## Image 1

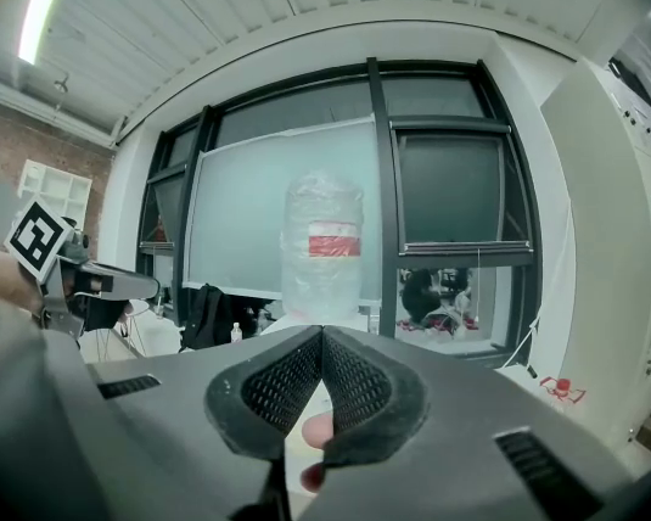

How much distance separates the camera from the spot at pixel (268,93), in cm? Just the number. 127
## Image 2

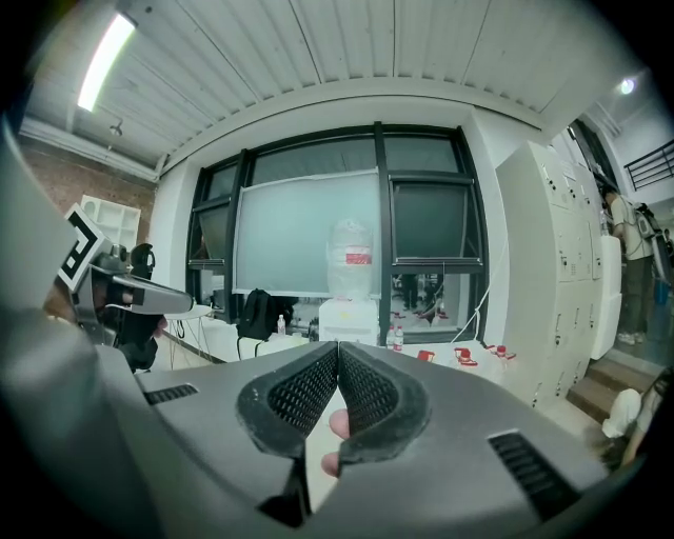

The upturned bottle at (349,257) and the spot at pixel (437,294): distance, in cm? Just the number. 111
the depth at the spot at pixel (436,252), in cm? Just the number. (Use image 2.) 134
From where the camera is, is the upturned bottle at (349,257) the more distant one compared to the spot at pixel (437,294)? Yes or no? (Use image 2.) no
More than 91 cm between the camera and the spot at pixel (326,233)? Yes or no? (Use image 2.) yes
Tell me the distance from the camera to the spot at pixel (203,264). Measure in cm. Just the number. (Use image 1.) 141
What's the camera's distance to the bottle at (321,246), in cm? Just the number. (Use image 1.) 50
